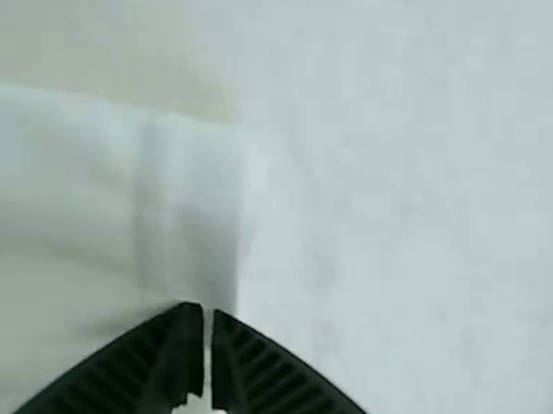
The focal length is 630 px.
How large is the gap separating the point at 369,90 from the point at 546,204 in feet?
0.150

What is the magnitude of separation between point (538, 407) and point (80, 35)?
13.2cm

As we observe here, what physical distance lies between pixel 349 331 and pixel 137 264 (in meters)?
0.051

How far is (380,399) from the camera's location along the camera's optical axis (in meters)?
0.149

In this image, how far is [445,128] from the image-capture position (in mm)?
136

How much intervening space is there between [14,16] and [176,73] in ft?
0.112

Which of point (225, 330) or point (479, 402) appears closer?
point (225, 330)

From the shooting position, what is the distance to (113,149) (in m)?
0.133

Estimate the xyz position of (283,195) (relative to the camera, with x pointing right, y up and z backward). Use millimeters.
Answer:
(1, 3, -137)

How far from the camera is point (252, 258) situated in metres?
0.140

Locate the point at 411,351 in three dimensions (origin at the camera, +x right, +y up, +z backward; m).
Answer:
(0.031, -0.033, -0.147)

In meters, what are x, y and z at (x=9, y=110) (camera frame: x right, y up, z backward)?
(-0.056, 0.020, -0.130)

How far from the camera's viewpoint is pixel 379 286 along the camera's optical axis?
0.469 ft

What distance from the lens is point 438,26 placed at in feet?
0.429

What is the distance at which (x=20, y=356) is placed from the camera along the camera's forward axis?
14.2cm

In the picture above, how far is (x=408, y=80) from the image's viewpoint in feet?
0.436

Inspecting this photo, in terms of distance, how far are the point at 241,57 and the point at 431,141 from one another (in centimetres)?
4.3

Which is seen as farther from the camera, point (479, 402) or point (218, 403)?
point (479, 402)

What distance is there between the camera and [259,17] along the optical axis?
5.08 inches

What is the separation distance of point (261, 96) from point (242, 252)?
0.034 m
